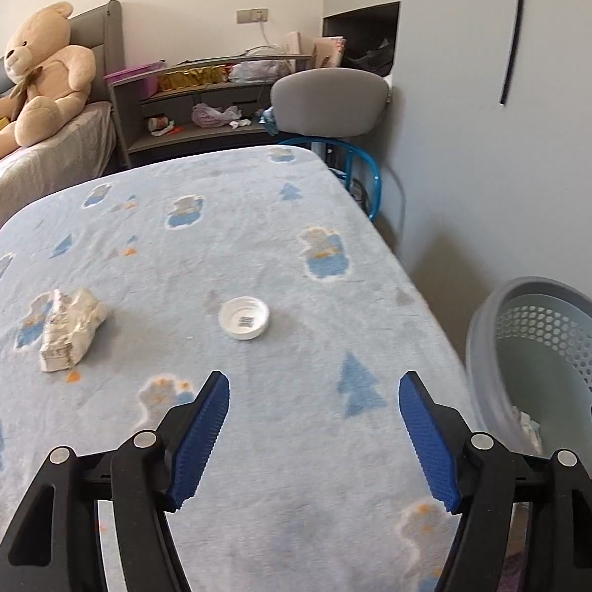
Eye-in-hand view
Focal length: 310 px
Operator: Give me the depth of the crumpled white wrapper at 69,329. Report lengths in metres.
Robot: 0.210 m
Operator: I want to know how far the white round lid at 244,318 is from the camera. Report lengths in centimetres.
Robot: 26.4 cm
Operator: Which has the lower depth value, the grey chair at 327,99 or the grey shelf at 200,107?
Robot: the grey chair
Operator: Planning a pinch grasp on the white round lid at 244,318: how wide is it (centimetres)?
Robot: 4.5 cm
